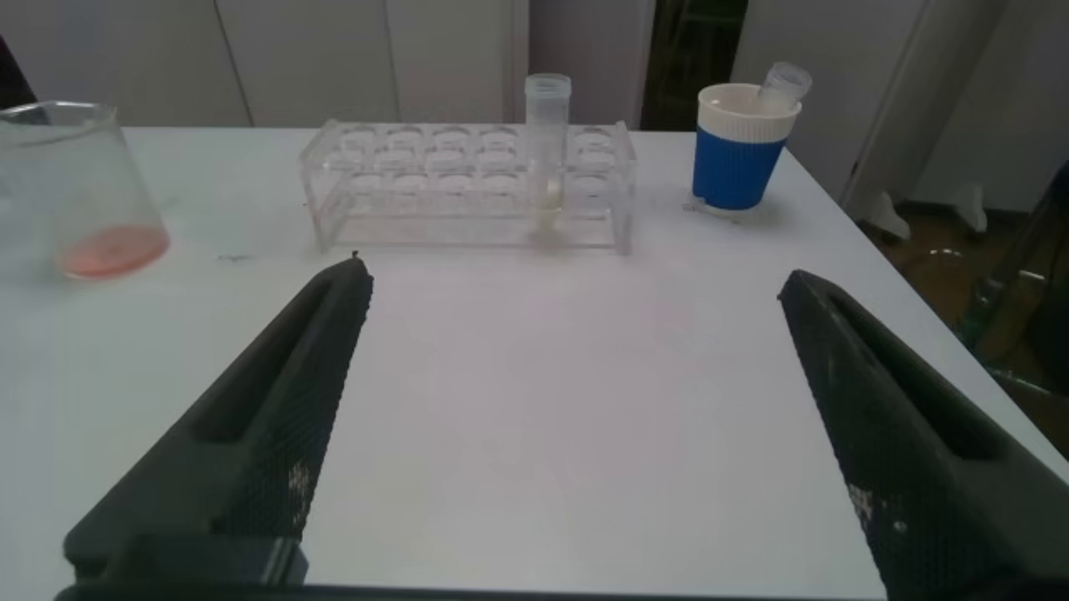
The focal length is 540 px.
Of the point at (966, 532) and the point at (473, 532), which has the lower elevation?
The point at (473, 532).
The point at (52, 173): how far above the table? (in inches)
3.3 inches.
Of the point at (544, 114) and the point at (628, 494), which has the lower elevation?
The point at (628, 494).
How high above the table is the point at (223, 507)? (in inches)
6.8 inches.
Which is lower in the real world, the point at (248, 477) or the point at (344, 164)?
The point at (344, 164).
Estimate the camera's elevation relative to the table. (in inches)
9.3 inches.
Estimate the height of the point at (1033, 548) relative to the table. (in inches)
6.9 inches.
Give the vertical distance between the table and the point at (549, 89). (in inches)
4.5 inches.
